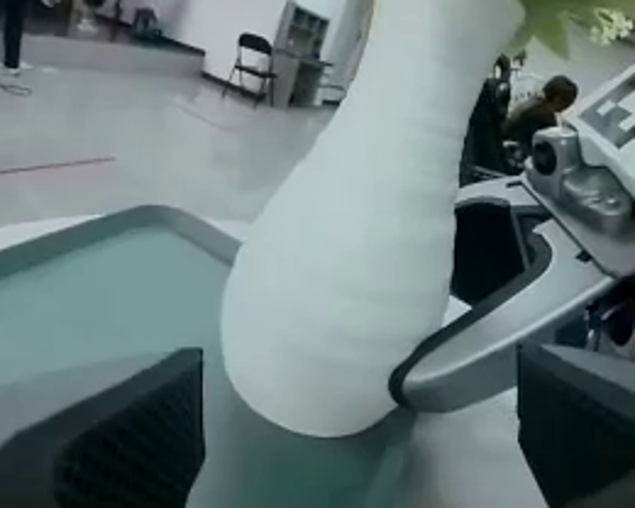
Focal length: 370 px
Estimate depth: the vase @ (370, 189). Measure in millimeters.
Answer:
127
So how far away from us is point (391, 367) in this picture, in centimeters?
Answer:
14
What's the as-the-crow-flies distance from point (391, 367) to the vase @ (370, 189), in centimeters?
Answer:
7
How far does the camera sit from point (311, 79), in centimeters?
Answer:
458
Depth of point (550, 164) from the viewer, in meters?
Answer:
0.16
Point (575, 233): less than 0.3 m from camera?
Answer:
yes
